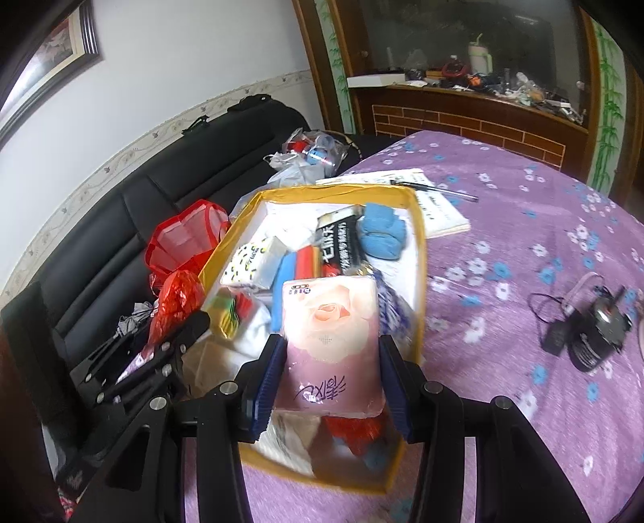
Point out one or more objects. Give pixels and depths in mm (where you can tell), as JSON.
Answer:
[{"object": "cable", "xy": [532, 309]}, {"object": "pen", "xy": [452, 193], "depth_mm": 338}, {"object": "purple floral tablecloth", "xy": [503, 225], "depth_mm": 279}, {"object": "blue cloth", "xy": [380, 233], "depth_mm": 254}, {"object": "pink tissue pack", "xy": [332, 334], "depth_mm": 120}]

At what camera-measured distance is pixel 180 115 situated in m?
0.887

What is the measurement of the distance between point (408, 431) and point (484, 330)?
18.0cm

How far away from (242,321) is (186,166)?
3.275 ft

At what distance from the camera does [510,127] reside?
664 mm

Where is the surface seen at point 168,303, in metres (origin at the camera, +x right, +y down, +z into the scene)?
(-0.117, 0.020, 0.153)

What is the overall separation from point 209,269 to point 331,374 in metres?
0.217

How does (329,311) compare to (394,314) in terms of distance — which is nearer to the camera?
(329,311)

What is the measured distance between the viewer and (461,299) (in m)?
0.220

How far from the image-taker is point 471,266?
249 mm

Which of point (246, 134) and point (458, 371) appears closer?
point (458, 371)

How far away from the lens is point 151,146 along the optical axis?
2.794 ft

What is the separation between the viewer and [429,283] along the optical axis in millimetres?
246

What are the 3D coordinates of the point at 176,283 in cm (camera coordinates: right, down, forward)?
(-11.3, 0.5, 15.9)

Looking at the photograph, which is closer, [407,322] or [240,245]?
[407,322]

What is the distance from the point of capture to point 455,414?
6.0 cm

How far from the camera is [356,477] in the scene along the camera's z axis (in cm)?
13.1

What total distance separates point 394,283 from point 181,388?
21.2 centimetres
